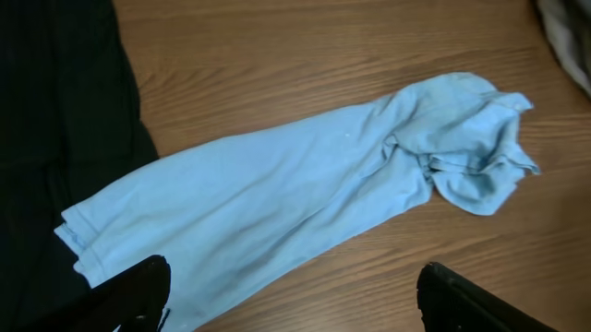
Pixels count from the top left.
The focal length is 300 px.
Prompt: Depth reading at the point at (485,152)? Reply in plain English.
Response: 38.1 cm.

Prompt: depth of the point at (535,183)
Reply in plain English.
Response: I'd say 43.9 cm.

Prompt: Estimate the distance between the camera and the point at (433,207). Reply in plain English.
Response: It's about 42.4 cm away.

Prompt: Which has the larger depth value, the point at (404,13) or the point at (177,215)? Reply in plain English.
Response: The point at (404,13), it's more distant.

Prompt: What is the true 3D distance from the point at (485,152) to the point at (404,13)? Reply in plain English.
Response: It's about 25.1 cm.

Prompt: What's the distance from my viewpoint to the point at (361,141)? Reply in plain English.
Response: It's about 42.9 cm away.

